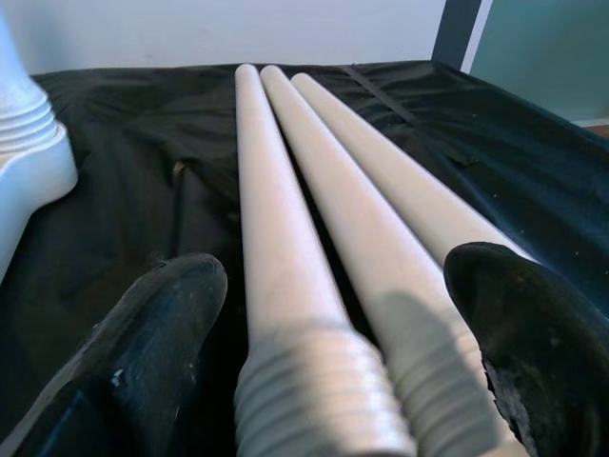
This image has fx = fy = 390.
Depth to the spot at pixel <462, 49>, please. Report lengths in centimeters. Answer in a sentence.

Along the camera's viewing axis, the spot at pixel <462, 49> is 58.0 cm out.

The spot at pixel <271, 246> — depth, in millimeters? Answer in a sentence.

In camera coordinates, the spot at pixel <271, 246> has a depth of 148 mm.

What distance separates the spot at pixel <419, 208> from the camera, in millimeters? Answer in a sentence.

The spot at pixel <419, 208> is at a depth of 177 mm.

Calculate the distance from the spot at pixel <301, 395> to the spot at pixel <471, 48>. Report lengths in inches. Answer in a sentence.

A string stretched from the spot at pixel <301, 395> to the spot at pixel <471, 48> would measure 25.4 in.

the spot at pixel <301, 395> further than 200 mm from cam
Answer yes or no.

No.

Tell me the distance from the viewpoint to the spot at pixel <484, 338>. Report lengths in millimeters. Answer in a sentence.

The range from the camera to the spot at pixel <484, 338> is 82 mm.

